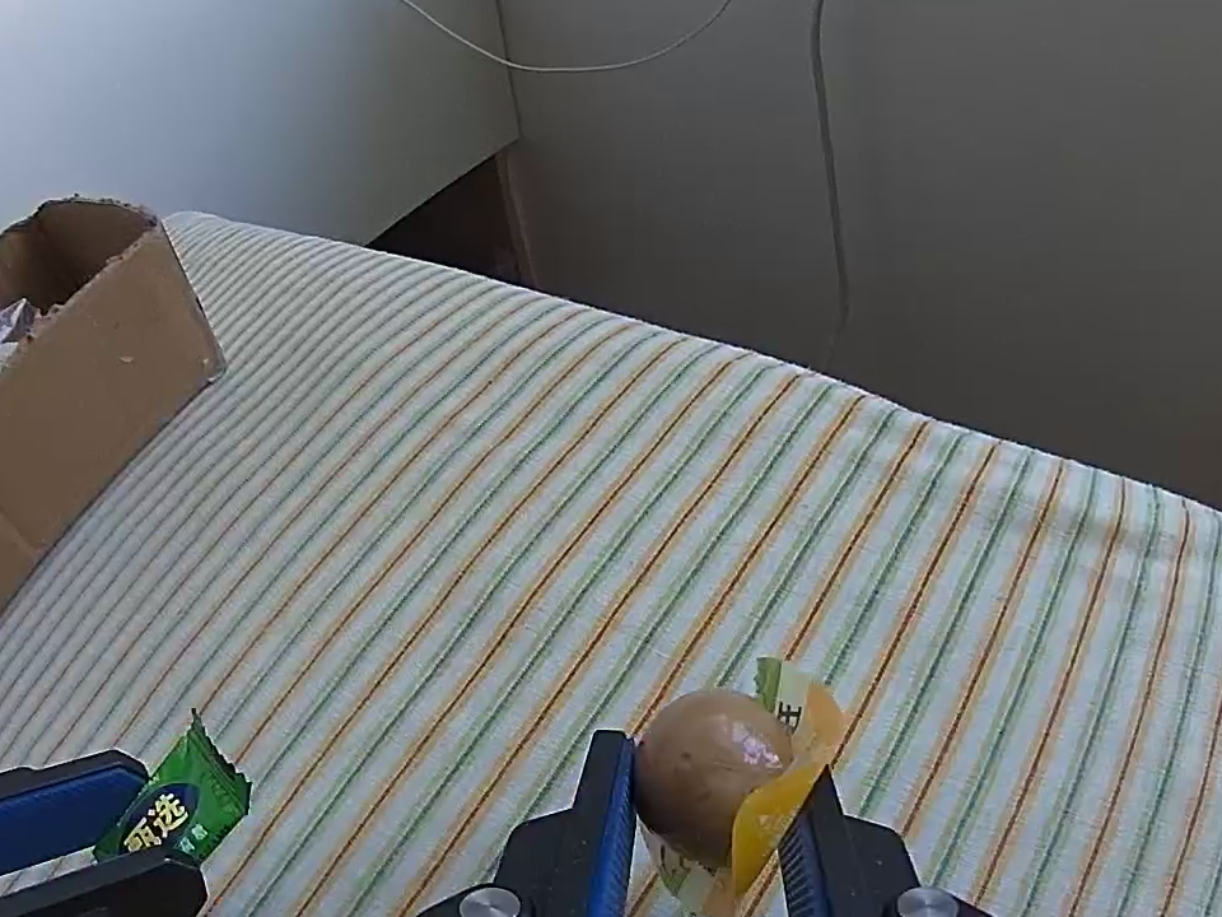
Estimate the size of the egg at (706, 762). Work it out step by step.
Real size ≈ 2.2 cm
Endpoints: (663, 835), (747, 697)
Size in pixels = √((747 - 663)² + (835 - 697)²) = 162 px
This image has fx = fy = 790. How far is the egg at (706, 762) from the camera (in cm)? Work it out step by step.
Depth = focal length × real size / size in pixels = 790 × 2.2 / 162 = 10.7 cm
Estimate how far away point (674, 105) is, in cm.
51.7
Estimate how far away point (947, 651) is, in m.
0.162
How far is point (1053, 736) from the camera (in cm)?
14.8
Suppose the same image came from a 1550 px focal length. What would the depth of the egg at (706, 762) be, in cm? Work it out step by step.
Depth = focal length × real size / size in pixels = 1550 × 2.2 / 162 = 21.0 cm
